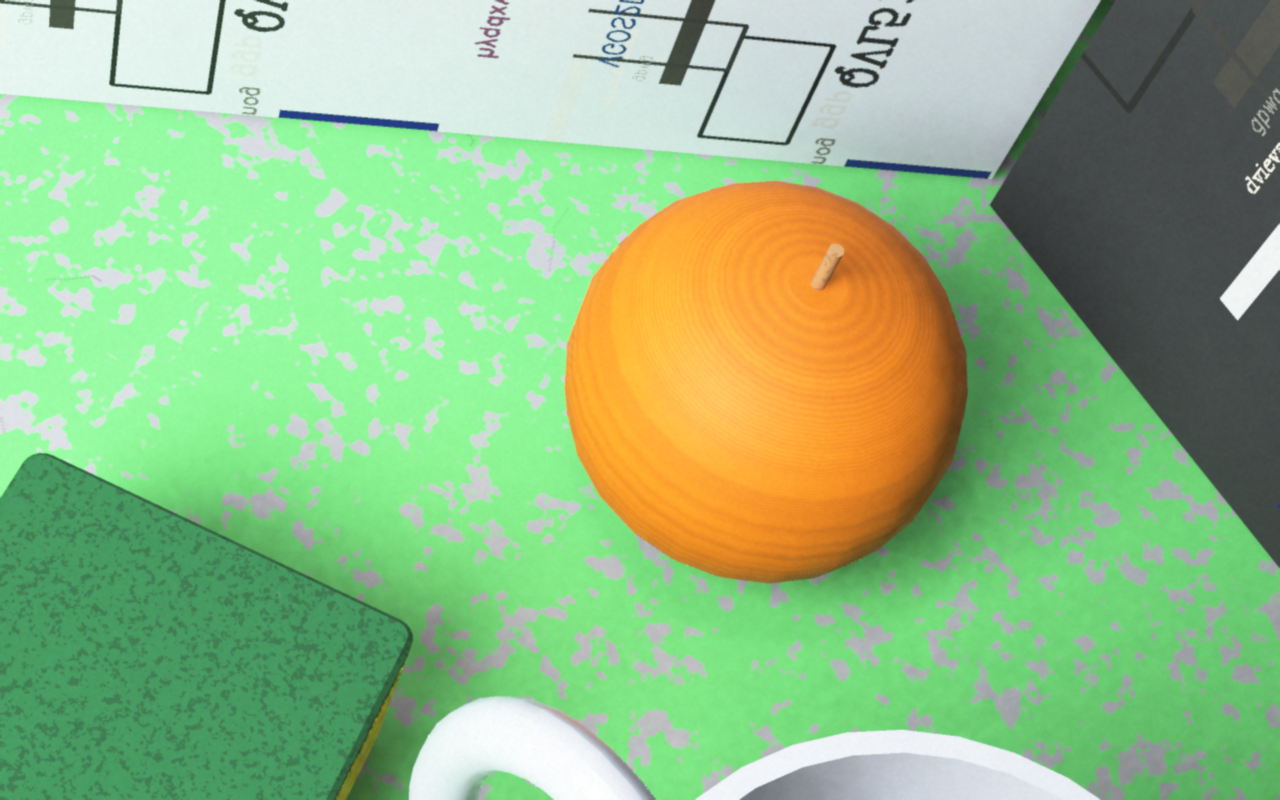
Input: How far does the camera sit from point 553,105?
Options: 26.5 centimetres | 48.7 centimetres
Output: 48.7 centimetres
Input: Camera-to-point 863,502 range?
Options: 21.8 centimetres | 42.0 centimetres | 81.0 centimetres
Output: 42.0 centimetres
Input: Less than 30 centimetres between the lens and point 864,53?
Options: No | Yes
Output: No
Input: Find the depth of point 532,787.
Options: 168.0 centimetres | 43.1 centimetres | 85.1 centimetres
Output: 43.1 centimetres
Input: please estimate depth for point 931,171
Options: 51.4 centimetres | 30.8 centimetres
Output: 51.4 centimetres
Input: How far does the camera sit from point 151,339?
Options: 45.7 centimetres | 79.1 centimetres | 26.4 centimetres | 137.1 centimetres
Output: 45.7 centimetres
